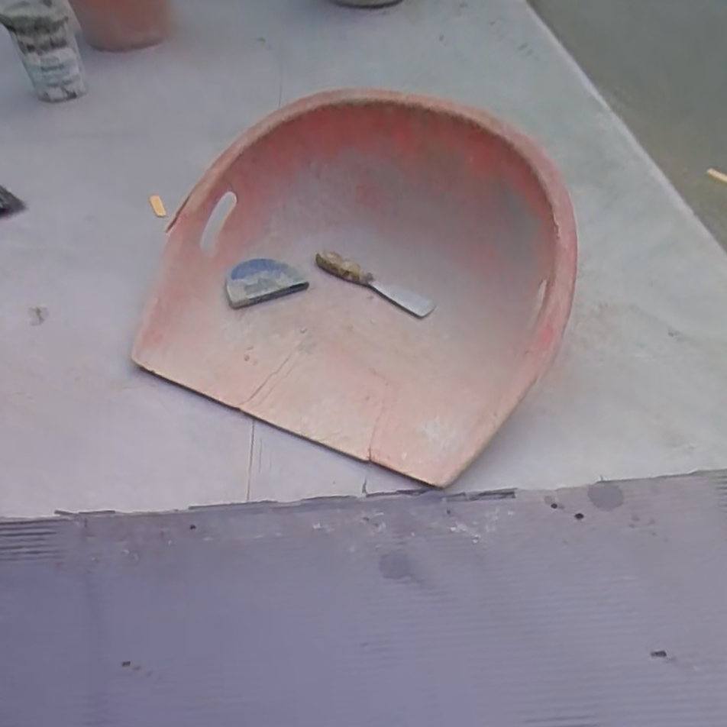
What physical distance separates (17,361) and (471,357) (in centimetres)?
50.5

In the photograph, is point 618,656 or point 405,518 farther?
point 405,518

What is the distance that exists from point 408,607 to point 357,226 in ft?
1.630

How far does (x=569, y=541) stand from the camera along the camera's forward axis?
50.8 cm

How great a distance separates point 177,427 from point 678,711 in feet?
1.568

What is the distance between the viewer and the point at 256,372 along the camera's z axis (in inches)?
25.85

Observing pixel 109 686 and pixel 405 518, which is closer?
pixel 109 686

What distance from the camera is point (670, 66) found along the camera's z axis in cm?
112.8

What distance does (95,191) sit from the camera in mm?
1124

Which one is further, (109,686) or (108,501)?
(108,501)

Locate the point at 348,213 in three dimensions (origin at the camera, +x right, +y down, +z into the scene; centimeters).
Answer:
(-2.0, -20.1, 81.1)

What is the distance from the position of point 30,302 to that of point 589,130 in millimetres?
926

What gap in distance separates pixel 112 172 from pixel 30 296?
428 mm

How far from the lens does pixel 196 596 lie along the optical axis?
482 millimetres

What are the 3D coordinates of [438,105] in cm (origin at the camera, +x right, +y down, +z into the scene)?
(8.7, -30.0, 70.6)

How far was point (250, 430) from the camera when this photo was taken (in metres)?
0.603

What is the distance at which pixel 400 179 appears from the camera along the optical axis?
816 millimetres

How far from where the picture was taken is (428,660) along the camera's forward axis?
445 mm

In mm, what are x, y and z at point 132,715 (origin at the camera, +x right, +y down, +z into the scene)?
(-164, 250, 430)

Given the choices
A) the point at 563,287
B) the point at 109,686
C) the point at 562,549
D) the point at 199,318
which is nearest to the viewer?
the point at 109,686

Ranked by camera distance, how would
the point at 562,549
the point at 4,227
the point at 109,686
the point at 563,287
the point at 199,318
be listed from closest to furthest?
the point at 109,686 < the point at 562,549 < the point at 563,287 < the point at 199,318 < the point at 4,227

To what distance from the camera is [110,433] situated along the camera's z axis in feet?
1.973

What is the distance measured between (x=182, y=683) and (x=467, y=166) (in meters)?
0.621
